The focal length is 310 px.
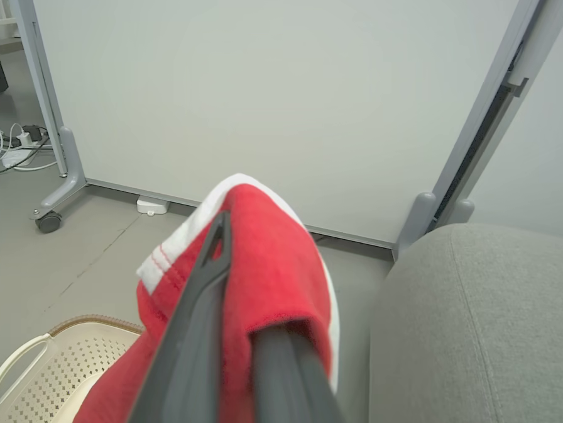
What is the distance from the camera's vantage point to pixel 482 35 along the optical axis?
0.535m

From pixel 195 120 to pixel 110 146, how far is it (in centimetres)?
28.1

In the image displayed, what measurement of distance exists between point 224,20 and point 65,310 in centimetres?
68.6

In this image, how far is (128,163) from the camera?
0.809m

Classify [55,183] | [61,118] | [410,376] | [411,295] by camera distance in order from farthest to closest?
[55,183], [61,118], [411,295], [410,376]

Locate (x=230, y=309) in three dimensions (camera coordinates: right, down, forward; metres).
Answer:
(-0.011, 0.021, 0.065)

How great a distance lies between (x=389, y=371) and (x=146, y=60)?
28.77 inches

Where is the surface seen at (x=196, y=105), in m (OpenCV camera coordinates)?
(-0.197, -0.245, 0.683)

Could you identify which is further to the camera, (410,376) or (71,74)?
(71,74)

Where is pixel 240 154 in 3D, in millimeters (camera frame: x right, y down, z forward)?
(-100, -138, 736)

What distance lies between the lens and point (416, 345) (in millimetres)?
369

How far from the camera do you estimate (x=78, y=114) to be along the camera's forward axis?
2.438 feet

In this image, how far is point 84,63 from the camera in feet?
2.165

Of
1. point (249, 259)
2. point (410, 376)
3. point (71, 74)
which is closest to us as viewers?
point (249, 259)

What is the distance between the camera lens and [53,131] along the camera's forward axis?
90.7cm

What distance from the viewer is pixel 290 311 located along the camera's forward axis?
0.201 ft

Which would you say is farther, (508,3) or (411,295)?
(508,3)

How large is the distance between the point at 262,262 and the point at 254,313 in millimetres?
13

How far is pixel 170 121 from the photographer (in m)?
0.714

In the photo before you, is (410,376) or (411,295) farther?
(411,295)

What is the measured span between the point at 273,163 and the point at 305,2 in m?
0.330

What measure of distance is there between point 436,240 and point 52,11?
2.914 feet

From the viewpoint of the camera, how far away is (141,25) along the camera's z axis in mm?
597
